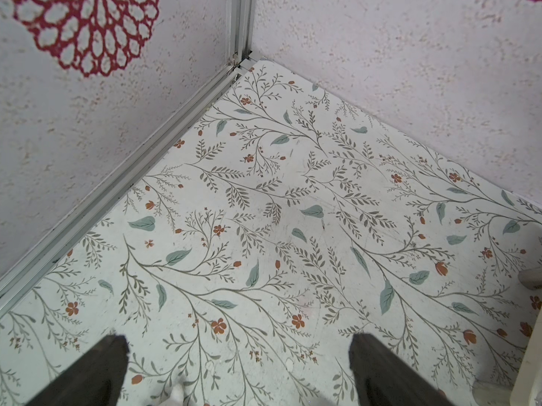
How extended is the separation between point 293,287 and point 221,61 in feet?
1.373

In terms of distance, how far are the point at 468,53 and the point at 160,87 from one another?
425 mm

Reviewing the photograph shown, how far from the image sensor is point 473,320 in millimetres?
319

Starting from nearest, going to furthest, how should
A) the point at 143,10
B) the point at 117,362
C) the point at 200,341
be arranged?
the point at 117,362 → the point at 200,341 → the point at 143,10

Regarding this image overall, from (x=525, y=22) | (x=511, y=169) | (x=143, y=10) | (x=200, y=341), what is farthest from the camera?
(x=511, y=169)

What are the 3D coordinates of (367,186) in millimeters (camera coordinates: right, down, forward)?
(136, -22, 375)

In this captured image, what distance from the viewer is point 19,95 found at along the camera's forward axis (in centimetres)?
21.4

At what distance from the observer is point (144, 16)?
0.295 meters

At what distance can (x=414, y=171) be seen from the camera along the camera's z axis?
1.312 feet

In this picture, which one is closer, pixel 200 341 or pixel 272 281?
pixel 200 341

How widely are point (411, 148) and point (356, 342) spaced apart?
0.394 meters

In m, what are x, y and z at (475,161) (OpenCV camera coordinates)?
(0.319, -0.060, 0.430)

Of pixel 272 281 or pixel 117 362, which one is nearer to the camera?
pixel 117 362

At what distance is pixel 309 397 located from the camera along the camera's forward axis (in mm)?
255

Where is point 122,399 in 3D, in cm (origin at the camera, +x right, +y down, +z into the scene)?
(-14.4, 17.9, 22.5)

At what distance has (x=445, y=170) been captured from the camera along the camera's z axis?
0.410 m

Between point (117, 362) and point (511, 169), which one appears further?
point (511, 169)

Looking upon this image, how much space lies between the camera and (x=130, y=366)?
236mm

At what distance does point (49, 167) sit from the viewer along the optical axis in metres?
0.272

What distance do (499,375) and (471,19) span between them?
1.267 ft

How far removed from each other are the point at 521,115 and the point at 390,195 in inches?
7.43

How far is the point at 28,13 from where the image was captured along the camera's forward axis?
19.3cm

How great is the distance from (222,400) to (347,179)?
11.78 inches
